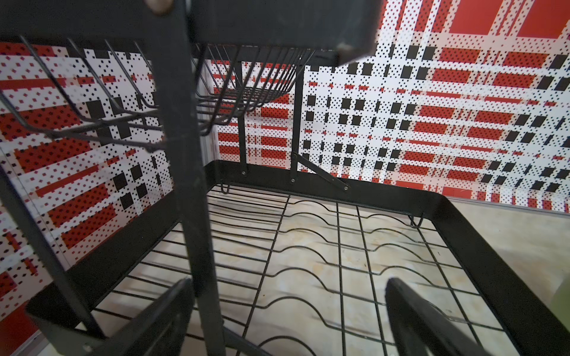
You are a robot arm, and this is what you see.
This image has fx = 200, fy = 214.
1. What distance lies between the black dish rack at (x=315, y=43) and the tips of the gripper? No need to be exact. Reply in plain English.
The black dish rack at (x=315, y=43) sits 0.09m from the gripper's fingertips.
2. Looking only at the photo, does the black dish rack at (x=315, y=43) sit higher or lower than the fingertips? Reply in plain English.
In the photo, the black dish rack at (x=315, y=43) appears higher than the fingertips.
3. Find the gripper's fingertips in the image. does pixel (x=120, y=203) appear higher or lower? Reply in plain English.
In the image, pixel (x=120, y=203) appears higher than the gripper's fingertips.
